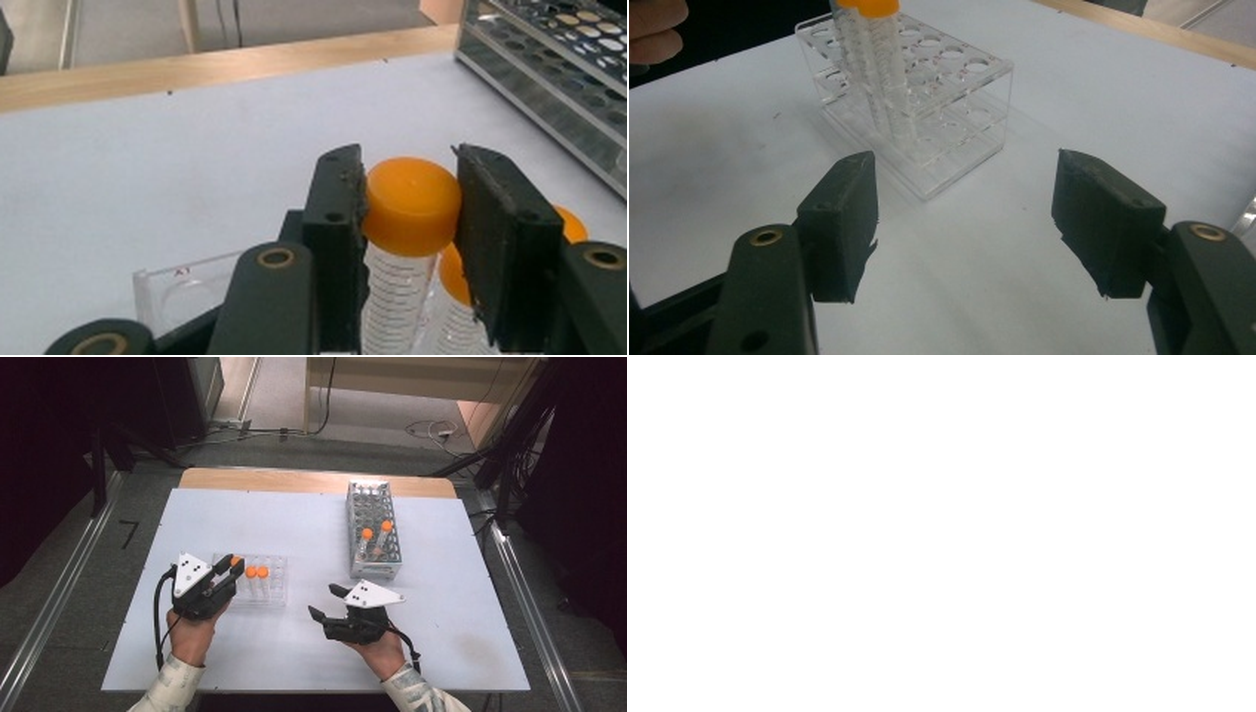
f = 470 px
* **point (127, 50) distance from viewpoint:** 198.2cm
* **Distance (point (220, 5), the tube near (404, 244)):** 167.0cm
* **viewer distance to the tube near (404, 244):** 9.6cm
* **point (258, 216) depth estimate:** 29.4cm
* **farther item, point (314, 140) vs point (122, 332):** point (314, 140)
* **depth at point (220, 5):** 162.3cm
